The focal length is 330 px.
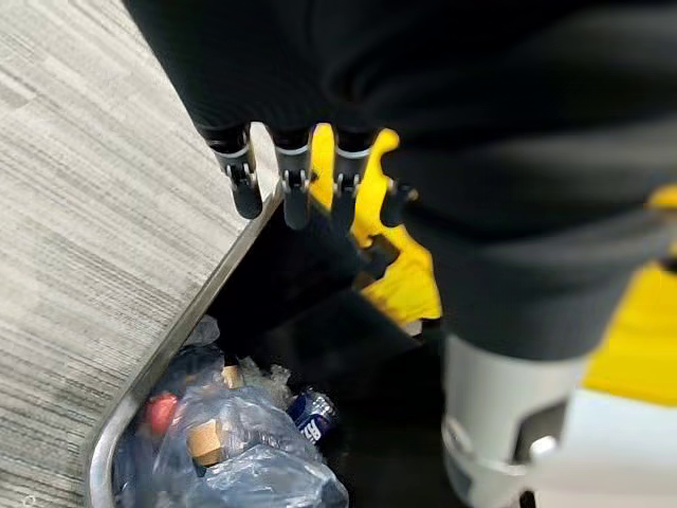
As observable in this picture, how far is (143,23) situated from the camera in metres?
0.068

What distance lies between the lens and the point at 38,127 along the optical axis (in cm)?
58.0

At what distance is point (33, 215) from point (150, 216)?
0.165 meters

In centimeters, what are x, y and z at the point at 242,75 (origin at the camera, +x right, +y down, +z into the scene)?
(-2.3, -4.4, 7.4)

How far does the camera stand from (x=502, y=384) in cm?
8.0

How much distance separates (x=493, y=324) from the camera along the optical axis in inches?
2.72

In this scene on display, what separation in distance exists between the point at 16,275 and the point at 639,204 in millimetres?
699

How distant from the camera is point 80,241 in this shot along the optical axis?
21.73 inches

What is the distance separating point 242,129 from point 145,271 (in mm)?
560

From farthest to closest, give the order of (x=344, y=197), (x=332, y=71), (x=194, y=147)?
(x=194, y=147) → (x=344, y=197) → (x=332, y=71)

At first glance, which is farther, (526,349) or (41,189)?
(41,189)

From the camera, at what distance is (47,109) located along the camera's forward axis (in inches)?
23.51

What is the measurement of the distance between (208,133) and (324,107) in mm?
51

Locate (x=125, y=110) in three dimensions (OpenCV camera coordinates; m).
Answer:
(-0.443, -0.326, 0.669)

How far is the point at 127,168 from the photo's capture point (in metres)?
0.631

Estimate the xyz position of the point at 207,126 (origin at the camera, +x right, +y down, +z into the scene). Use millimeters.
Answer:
(-42, -44, 101)

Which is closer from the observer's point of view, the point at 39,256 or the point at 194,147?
the point at 39,256

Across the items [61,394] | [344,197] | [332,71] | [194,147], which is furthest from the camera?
[194,147]

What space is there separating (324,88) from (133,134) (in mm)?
759

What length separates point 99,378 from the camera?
0.480 meters

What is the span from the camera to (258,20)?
0.197 ft

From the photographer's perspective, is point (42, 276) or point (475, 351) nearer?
point (475, 351)

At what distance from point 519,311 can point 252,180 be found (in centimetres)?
14.2
